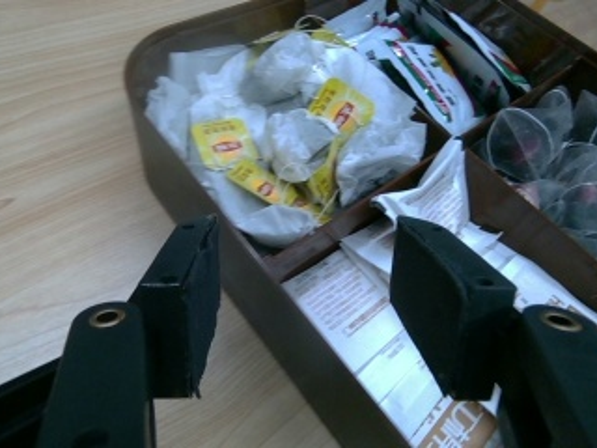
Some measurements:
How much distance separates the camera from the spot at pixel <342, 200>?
19.7 cm
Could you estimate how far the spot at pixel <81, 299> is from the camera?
18.0 cm
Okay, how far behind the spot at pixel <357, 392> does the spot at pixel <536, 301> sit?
5.6 cm
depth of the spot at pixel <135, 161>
22.5 cm
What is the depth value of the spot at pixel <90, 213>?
20.3 cm
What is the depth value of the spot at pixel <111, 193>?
21.2 cm
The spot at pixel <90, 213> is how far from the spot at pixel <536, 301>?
21.8 cm
